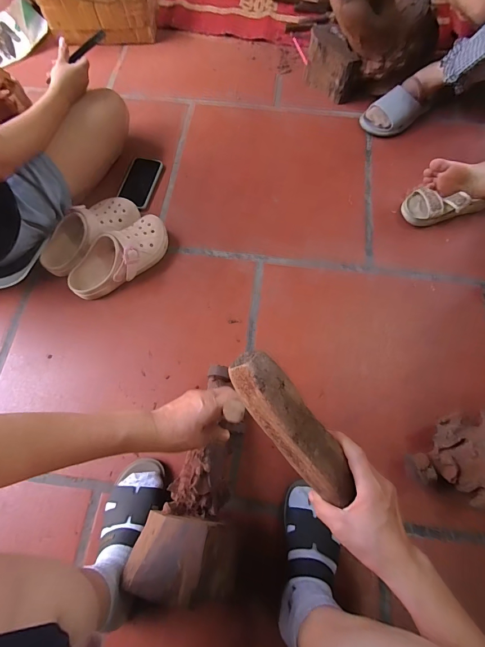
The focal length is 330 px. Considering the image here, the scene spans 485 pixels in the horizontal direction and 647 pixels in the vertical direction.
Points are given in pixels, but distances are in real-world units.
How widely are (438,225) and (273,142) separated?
0.470 m

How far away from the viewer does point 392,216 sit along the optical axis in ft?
2.736

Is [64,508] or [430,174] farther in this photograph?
[430,174]

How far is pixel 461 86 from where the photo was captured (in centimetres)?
80.0

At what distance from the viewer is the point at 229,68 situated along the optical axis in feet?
3.448

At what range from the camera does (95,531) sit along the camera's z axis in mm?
588

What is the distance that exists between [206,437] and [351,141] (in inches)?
33.91

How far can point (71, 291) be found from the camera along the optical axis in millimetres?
743

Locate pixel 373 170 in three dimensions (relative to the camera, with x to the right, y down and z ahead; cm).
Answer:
(35.9, -42.0, 91.5)

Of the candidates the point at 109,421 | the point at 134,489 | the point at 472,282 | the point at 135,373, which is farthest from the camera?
the point at 472,282

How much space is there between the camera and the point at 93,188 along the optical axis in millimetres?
846

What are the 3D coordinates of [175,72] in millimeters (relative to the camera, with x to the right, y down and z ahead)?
(-208, -781, 1039)

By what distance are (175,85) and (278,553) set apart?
1225 millimetres

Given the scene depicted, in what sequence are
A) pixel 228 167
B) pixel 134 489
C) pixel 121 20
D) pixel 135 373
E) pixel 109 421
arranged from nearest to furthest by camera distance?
pixel 109 421 → pixel 134 489 → pixel 135 373 → pixel 228 167 → pixel 121 20

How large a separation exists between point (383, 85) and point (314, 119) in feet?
0.694

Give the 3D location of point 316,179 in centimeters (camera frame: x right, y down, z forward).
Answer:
(19.1, -37.2, 86.3)

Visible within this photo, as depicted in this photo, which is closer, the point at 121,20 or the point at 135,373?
the point at 135,373

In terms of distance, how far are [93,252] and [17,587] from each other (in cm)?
64.0

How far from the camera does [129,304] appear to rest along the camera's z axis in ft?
2.480

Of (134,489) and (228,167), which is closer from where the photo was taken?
(134,489)

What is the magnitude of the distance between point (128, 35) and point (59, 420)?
1.258 metres

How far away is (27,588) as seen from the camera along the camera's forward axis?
8.95 inches

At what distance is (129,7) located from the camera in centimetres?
99.7
